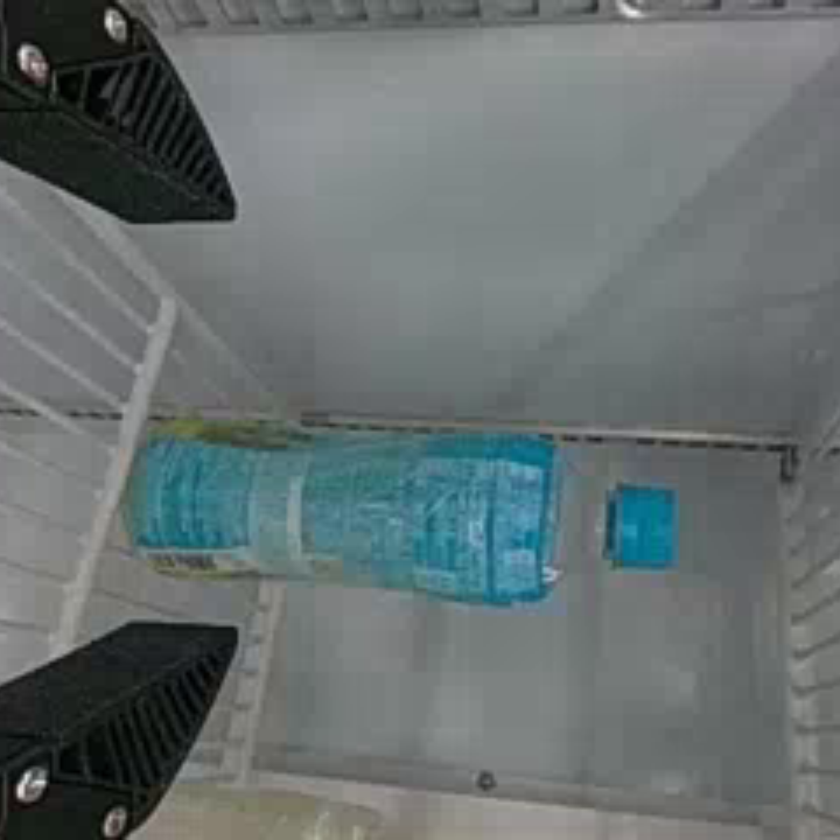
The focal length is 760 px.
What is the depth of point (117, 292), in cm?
29.2
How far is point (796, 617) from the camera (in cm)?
37.1
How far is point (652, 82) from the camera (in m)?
0.196
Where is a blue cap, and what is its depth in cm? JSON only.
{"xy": [642, 505], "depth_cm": 27.2}
